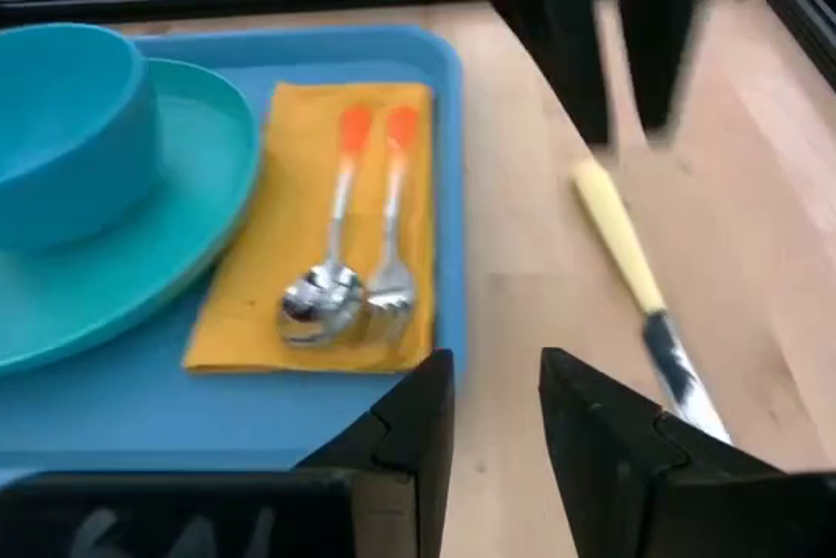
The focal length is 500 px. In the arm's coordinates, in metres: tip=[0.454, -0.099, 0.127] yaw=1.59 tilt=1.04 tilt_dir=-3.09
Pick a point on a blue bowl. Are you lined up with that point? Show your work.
Blue bowl: pixel (53, 129)
Where the gripper would land if lowered straight down: (489, 517)
Gap right in the image ≈ -0.266 m
Gap up in the image ≈ 0.216 m
Image right, in the arm's axes = (cos(yaw), sin(yaw)) = (cos(1.59), sin(1.59)) = (-0.019, 1.000)
Image up, in the arm's axes = (-sin(yaw), cos(yaw)) = (-1.000, -0.019)
Move = gap right × image right + gap up × image up = -0.266 × (-0.019, 1.000) + 0.216 × (-1.000, -0.019) = (-0.211, -0.270) m
Goal = tip + move = (0.454, -0.099) + (-0.211, -0.270) = (0.243, -0.369) m
Length of the move = √((-0.211)² + (-0.270)²) = 0.343 m
Lined up (within 0.02 m)? 0.343 ≥ 0.02, so no
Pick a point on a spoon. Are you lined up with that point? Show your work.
Spoon: pixel (322, 299)
Where the gripper would land if lowered straight down: (489, 517)
Gap right in the image ≈ -0.076 m
Gap up in the image ≈ 0.090 m
Image right, in the arm's axes = (cos(yaw), sin(yaw)) = (cos(1.59), sin(1.59)) = (-0.019, 1.000)
Image up, in the arm's axes = (-sin(yaw), cos(yaw)) = (-1.000, -0.019)
Move = gap right × image right + gap up × image up = -0.076 × (-0.019, 1.000) + 0.090 × (-1.000, -0.019) = (-0.089, -0.078) m
Goal = tip + move = (0.454, -0.099) + (-0.089, -0.078) = (0.365, -0.177) m
Length of the move = √((-0.089)² + (-0.078)²) = 0.118 m
Lined up (within 0.02 m)? 0.118 ≥ 0.02, so no
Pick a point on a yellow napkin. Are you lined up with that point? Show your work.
Yellow napkin: pixel (280, 242)
Where the gripper would land if lowered straight down: (489, 517)
Gap right in the image ≈ -0.113 m
Gap up in the image ≈ 0.143 m
Image right, in the arm's axes = (cos(yaw), sin(yaw)) = (cos(1.59), sin(1.59)) = (-0.019, 1.000)
Image up, in the arm's axes = (-sin(yaw), cos(yaw)) = (-1.000, -0.019)
Move = gap right × image right + gap up × image up = -0.113 × (-0.019, 1.000) + 0.143 × (-1.000, -0.019) = (-0.141, -0.116) m
Goal = tip + move = (0.454, -0.099) + (-0.141, -0.116) = (0.313, -0.215) m
Length of the move = √((-0.141)² + (-0.116)²) = 0.183 m
Lined up (within 0.02 m)? 0.183 ≥ 0.02, so no
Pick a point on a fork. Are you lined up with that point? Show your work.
Fork: pixel (390, 299)
Where the gripper would land if lowered straight down: (489, 517)
Gap right in the image ≈ -0.045 m
Gap up in the image ≈ 0.099 m
Image right, in the arm's axes = (cos(yaw), sin(yaw)) = (cos(1.59), sin(1.59)) = (-0.019, 1.000)
Image up, in the arm's axes = (-sin(yaw), cos(yaw)) = (-1.000, -0.019)
Move = gap right × image right + gap up × image up = -0.045 × (-0.019, 1.000) + 0.099 × (-1.000, -0.019) = (-0.098, -0.047) m
Goal = tip + move = (0.454, -0.099) + (-0.098, -0.047) = (0.356, -0.146) m
Length of the move = √((-0.098)² + (-0.047)²) = 0.109 m
Lined up (within 0.02 m)? 0.109 ≥ 0.02, so no
